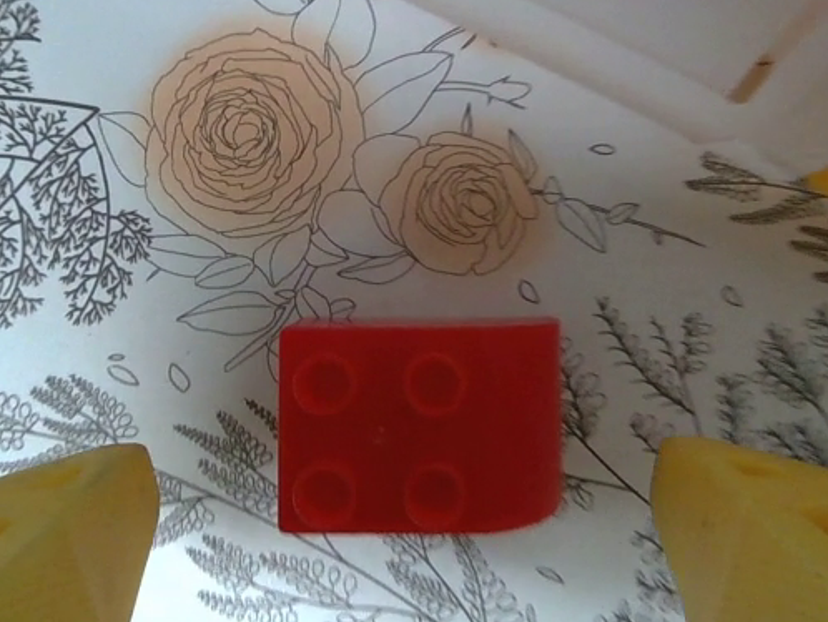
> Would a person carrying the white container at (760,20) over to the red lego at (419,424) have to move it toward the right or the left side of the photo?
Left
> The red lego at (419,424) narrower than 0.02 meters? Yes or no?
No
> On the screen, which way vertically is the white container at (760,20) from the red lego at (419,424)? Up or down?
Up
